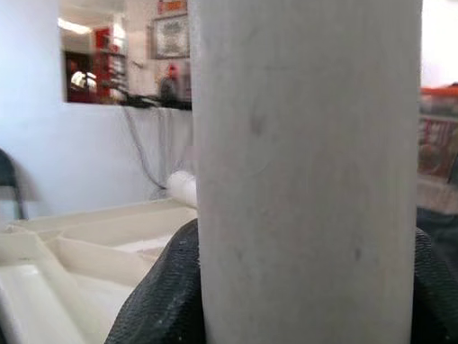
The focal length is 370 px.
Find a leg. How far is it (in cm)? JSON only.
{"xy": [303, 190], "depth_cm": 5.3}
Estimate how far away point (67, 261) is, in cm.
36.4
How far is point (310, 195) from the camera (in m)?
0.053
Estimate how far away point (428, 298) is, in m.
0.060
